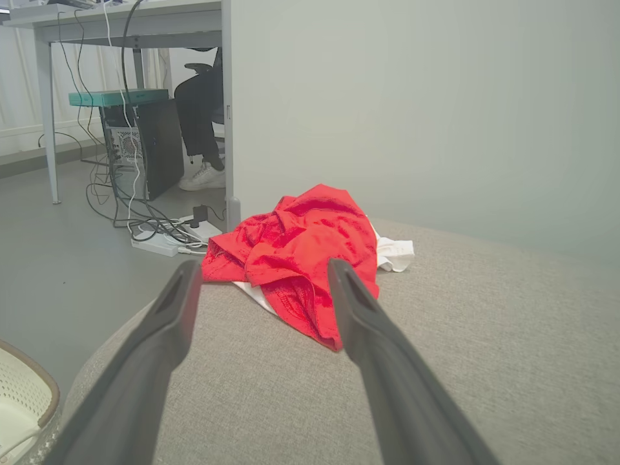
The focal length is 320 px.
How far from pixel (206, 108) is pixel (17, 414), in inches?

~58.1 in

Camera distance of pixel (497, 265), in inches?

~16.4 in

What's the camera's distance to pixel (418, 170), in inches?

~30.4 in

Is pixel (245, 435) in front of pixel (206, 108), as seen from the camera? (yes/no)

yes

